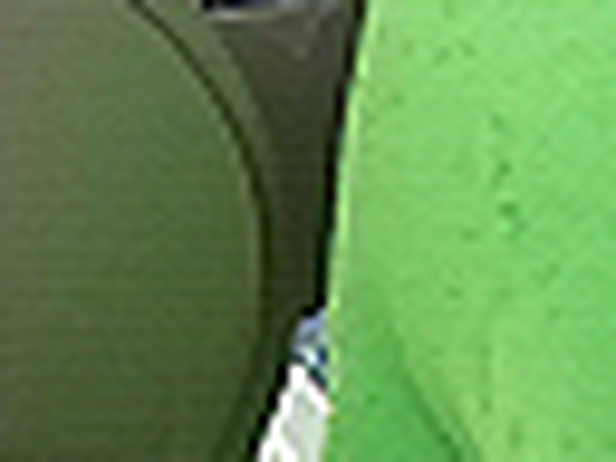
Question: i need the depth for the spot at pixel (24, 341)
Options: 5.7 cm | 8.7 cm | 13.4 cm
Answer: 13.4 cm

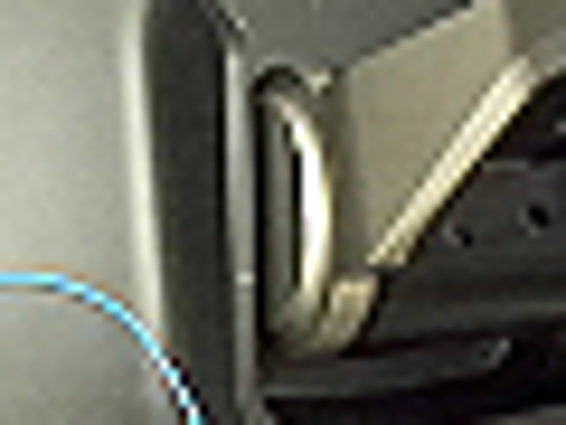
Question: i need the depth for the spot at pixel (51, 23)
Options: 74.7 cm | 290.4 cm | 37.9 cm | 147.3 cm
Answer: 37.9 cm

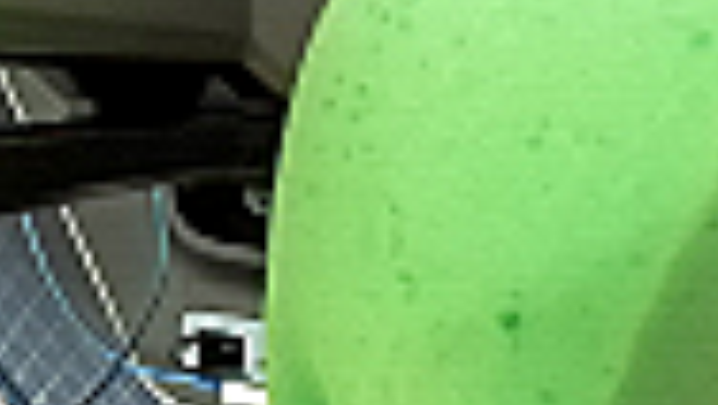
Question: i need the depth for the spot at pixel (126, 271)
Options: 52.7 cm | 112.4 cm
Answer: 52.7 cm

